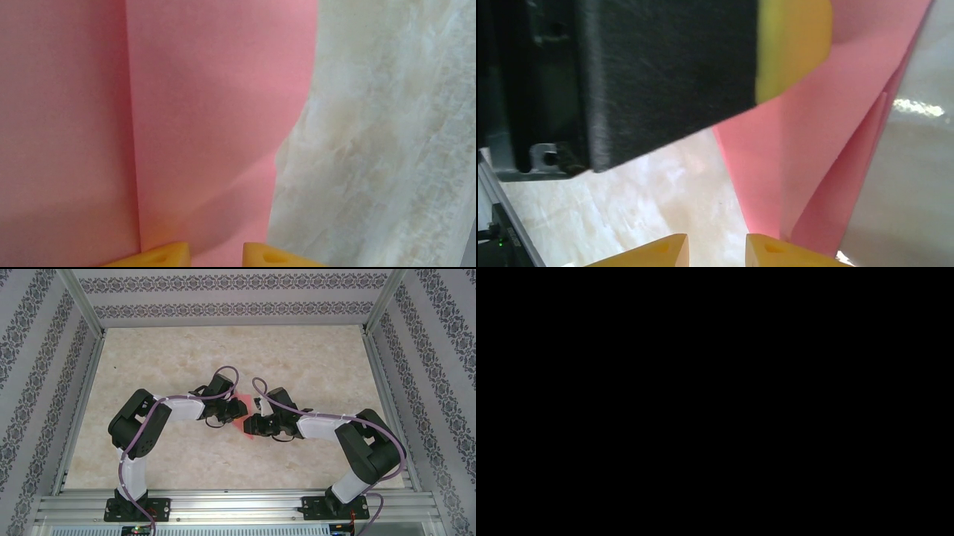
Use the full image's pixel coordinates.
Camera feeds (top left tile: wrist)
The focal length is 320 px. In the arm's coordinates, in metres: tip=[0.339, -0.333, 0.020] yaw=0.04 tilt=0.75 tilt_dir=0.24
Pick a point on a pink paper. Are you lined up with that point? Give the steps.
Pink paper: pixel (201, 65)
Going straight down, the gripper lands at: (207, 250)
Offset right in the image: about -0.003 m
Offset up in the image: about 0.055 m
Image right, in the arm's axes = (cos(yaw), sin(yaw)) = (cos(0.04), sin(0.04)) = (0.999, 0.040)
Image up, in the arm's axes = (-sin(yaw), cos(yaw)) = (-0.040, 0.999)
Move = offset right * image right + offset up * image up = -0.003 * (0.999, 0.040) + 0.055 * (-0.040, 0.999) = (-0.005, 0.055) m
New position = tip + move = (0.339, -0.333) + (-0.005, 0.055) = (0.334, -0.278) m
Distance to move = sqrt((-0.005)^2 + 0.055^2) = 0.055 m
Lined up (within 0.02 m)? 0.055 >= 0.02, so no
